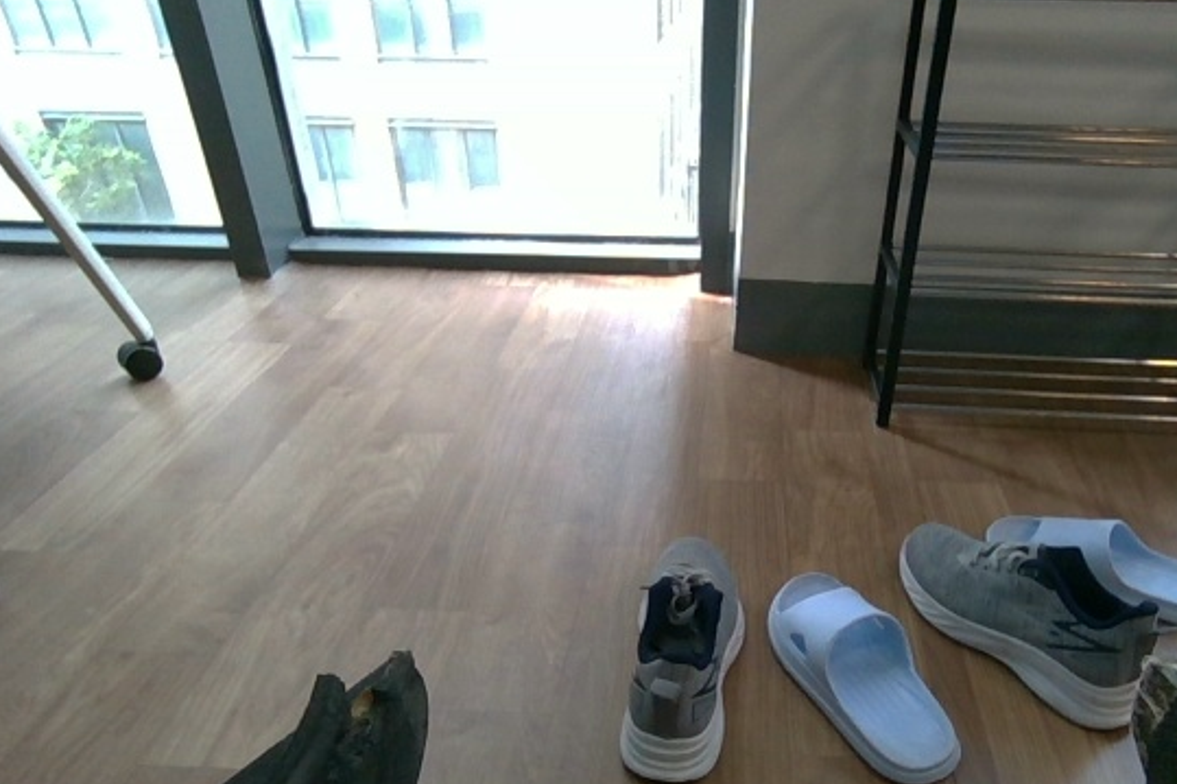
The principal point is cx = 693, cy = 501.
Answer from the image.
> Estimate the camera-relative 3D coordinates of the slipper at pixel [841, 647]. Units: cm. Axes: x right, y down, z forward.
(12.9, 12.7, 75.6)
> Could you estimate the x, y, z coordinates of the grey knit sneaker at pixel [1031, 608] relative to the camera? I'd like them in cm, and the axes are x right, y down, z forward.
(30.0, 9.5, 77.1)
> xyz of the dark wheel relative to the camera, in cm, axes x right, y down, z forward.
(-85.8, -21.5, 134.9)
